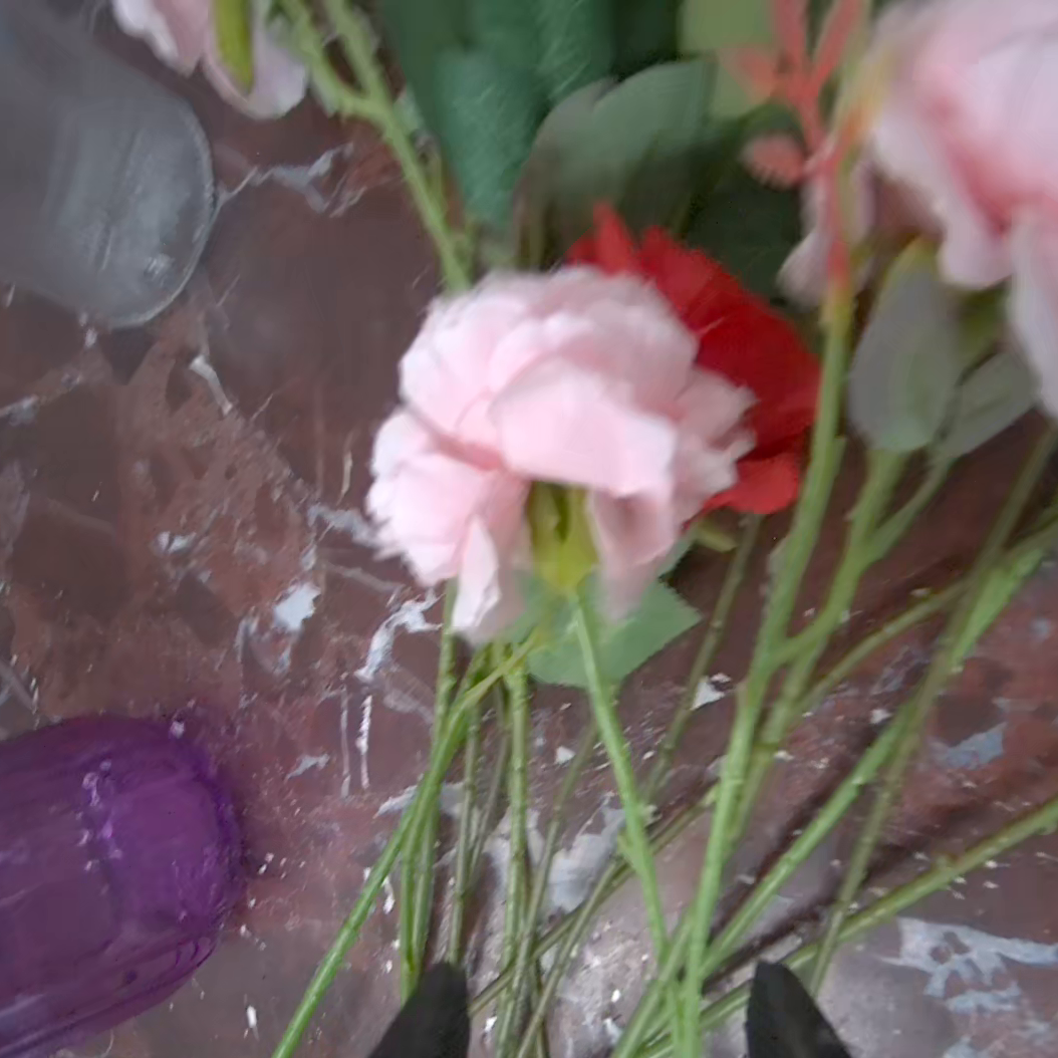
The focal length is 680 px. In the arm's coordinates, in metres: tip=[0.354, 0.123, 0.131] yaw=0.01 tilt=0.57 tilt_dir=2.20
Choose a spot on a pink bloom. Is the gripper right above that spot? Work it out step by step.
Pink bloom: at (555, 386)
Spot straight below the gripper: (702, 817)
Error right in the picture ≈ -0.015 m
Error up in the picture ≈ 0.086 m
Picture right, in the arm's axes = (cos(yaw), sin(yaw)) = (cos(0.01), sin(0.01)) = (1.000, 0.010)
Picture up, in the arm's axes = (-sin(yaw), cos(yaw)) = (-0.010, 1.000)
Move = error right × picture right + error up × picture up = -0.015 × (1.000, 0.010) + 0.086 × (-0.010, 1.000) = (-0.016, 0.086) m
Target = tip + move = (0.354, 0.123) + (-0.016, 0.086) = (0.338, 0.209) m
Length of the move = √((-0.016)² + 0.086²) = 0.087 m
Lined up (within 0.02 m)? 0.087 ≥ 0.02, so no
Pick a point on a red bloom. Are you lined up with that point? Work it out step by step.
Red bloom: at (782, 420)
Spot straight below the gripper: (702, 817)
Error right in the picture ≈ 0.021 m
Error up in the picture ≈ 0.088 m
Picture right, in the arm's axes = (cos(yaw), sin(yaw)) = (cos(0.01), sin(0.01)) = (1.000, 0.010)
Picture up, in the arm's axes = (-sin(yaw), cos(yaw)) = (-0.010, 1.000)
Move = error right × picture right + error up × picture up = 0.021 × (1.000, 0.010) + 0.088 × (-0.010, 1.000) = (0.020, 0.088) m
Target = tip + move = (0.354, 0.123) + (0.020, 0.088) = (0.374, 0.211) m
Length of the move = √(0.020² + 0.088²) = 0.090 m
Lined up (within 0.02 m)? 0.090 ≥ 0.02, so no
